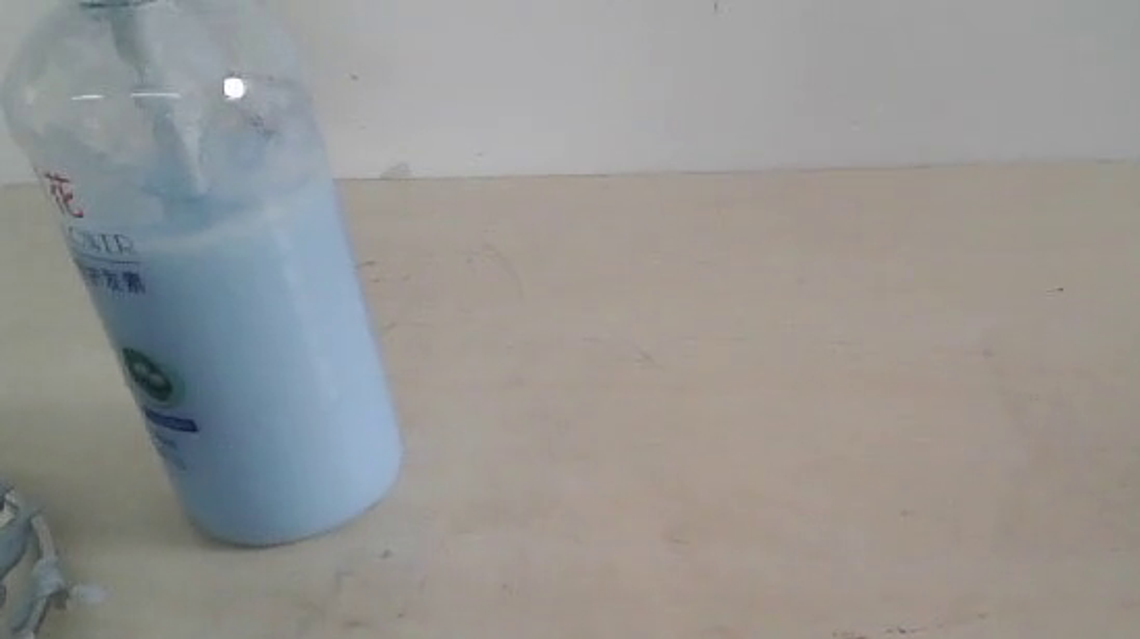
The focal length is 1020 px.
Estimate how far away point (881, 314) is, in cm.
50.8
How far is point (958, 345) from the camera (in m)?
0.48
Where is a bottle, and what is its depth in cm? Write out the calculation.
Position in the image: (158, 115)
Edges: (95, 310), (337, 201)
Size in pixels = √((337 - 95)² + (310 - 201)²) = 265 px
Real size ≈ 8.6 cm
Distance from the camera = focal length × real size / size in pixels = 1020 × 8.6 / 265 = 33.1 cm
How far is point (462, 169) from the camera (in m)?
0.67
